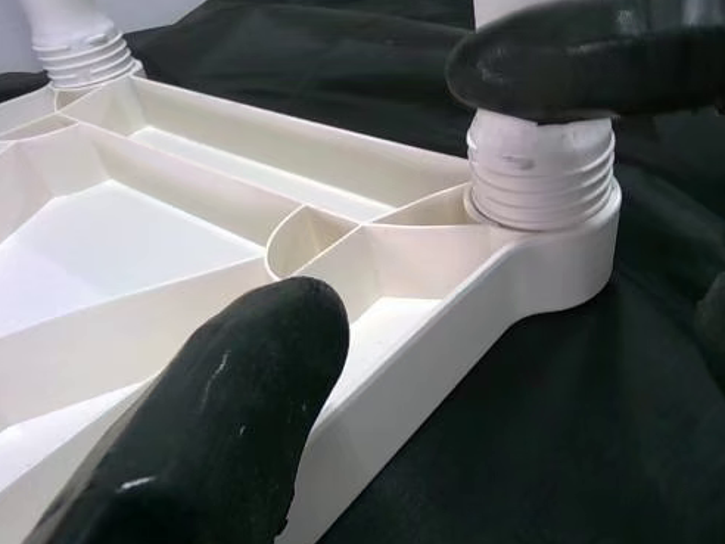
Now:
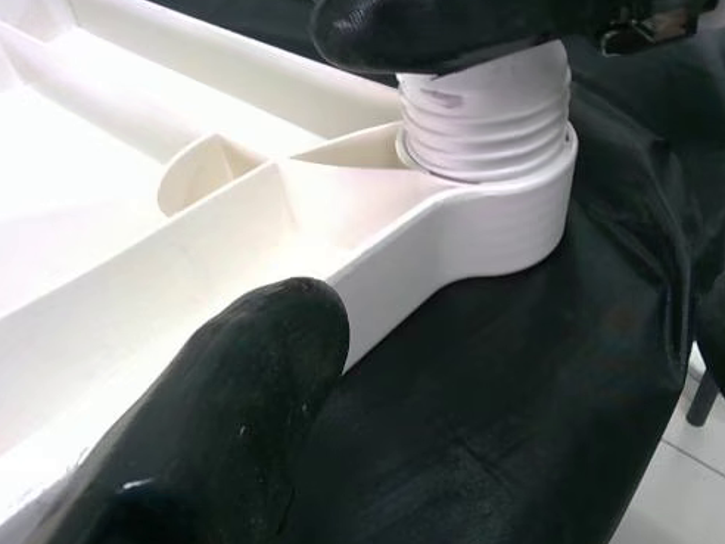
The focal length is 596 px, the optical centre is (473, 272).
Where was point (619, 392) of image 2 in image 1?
[721, 513]
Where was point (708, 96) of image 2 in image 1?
out of view
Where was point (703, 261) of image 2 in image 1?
out of view
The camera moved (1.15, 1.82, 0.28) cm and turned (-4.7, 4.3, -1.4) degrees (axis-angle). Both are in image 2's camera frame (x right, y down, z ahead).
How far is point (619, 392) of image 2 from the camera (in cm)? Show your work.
In image 1: (721, 513)
Lens distortion: small
With the camera's turn undone = (721, 513) rotated by (4.7, -4.3, 1.4) degrees = (659, 457)
Shift in y = 457 - 392 = 65 px
Pixels from centre = 457 - 272 = 185 px
Depth = (focal length · move down - pixels from centre · move ahead) / shift = (596 · 1.82 - 185 · 0.28) / 65 = (1084.72 - 51.8) / 65 = 1032.92 / 65 = 15.9 cm
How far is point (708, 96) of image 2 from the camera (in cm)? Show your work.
In image 1: out of view, so can't triangulate
Estimated depth ≈ 24.3 cm
